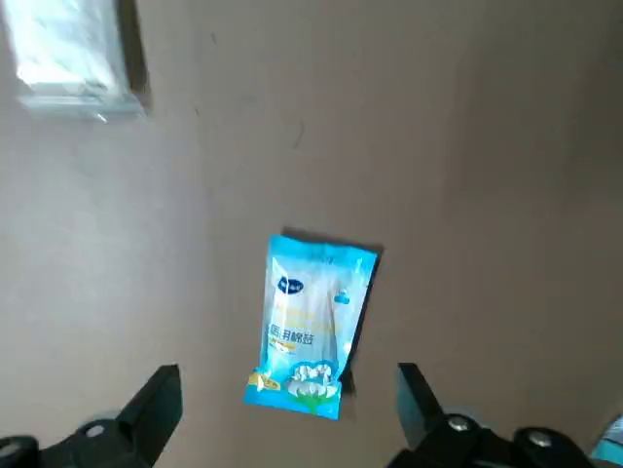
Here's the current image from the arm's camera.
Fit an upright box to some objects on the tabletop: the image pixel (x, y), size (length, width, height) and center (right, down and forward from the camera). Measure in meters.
blue cotton swab packet: [315, 293]; [0.171, 0.093, 0.017]; [-0.004, 0.090, 0.353] m

